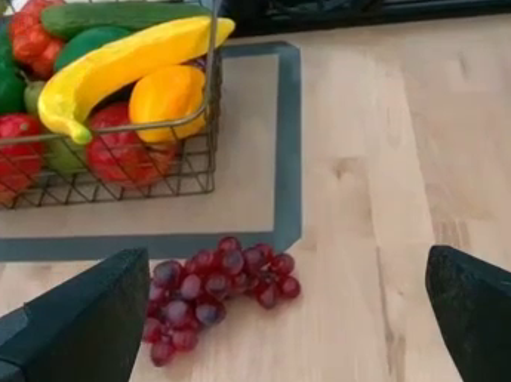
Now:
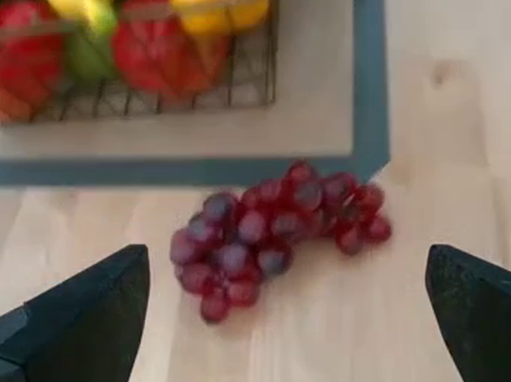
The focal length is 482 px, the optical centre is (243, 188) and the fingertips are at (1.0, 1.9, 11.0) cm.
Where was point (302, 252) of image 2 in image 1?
[232, 307]
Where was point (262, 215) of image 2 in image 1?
[199, 278]
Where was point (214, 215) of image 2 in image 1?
[162, 279]
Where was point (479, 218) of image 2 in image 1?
[367, 276]
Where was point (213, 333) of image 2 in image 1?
[160, 373]
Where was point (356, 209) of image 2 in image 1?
[272, 273]
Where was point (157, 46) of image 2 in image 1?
[121, 150]
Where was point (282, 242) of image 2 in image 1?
[214, 298]
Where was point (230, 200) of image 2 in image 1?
[175, 267]
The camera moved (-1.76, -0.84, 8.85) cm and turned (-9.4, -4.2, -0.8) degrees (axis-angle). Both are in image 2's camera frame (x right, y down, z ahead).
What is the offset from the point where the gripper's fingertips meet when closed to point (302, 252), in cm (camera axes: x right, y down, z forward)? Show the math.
Same point in image 1: (232, 307)
Lens distortion: small
With the camera's turn undone = (232, 307) rotated by (9.4, 4.2, 0.8) degrees = (266, 226)
Parallax in x = 266 - 302 = -36 px
Pixels from centre = 266 - 243 = 23 px
Depth = (focal length × move right - pixels from centre × move ahead) / parallax = (482 × (-1.76) - 23 × 8.85) / (-36) = (-848.32 - 203.55) / (-36) = -1051.87 / (-36) = 29.2 cm
Right of the camera = (x - centre x) × depth / focal length = (302 - 243) × 29.2 / 482 = 3.6 cm
Down from the camera = (y - centre y) × depth / focal length = (252 - 188) × 29.2 / 482 = 3.9 cm
Offset = (right, down, depth) - fingertips = (3.6, 3.9, 29.2) - (1.0, 1.9, 11.0) = (2.6, 2.0, 18.2) cm
Would the fingertips close on that exact spot? no
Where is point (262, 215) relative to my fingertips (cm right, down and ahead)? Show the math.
Same point in image 1: (199, 278)
Lens distortion: small
With the camera's turn undone = (199, 278) rotated by (9.4, 4.2, 0.8) degrees = (234, 197)
Parallax in x = 234 - 262 = -28 px
Pixels from centre = 234 - 243 = -9 px
Depth = (focal length × move right - pixels from centre × move ahead) / parallax = (482 × (-1.76) - (-9) × 8.85) / (-28) = (-848.32 - (-79.65)) / (-28) = -768.67 / (-28) = 27.5 cm
Right of the camera = (x - centre x) × depth / focal length = (262 - 243) × 27.5 / 482 = 1.1 cm
Down from the camera = (y - centre y) × depth / focal length = (215 - 188) × 27.5 / 482 = 1.5 cm
Offset = (right, down, depth) - fingertips = (1.1, 1.5, 27.5) - (1.0, 1.9, 11.0) = (0.1, -0.4, 16.5) cm
Would the fingertips close on that exact spot? no
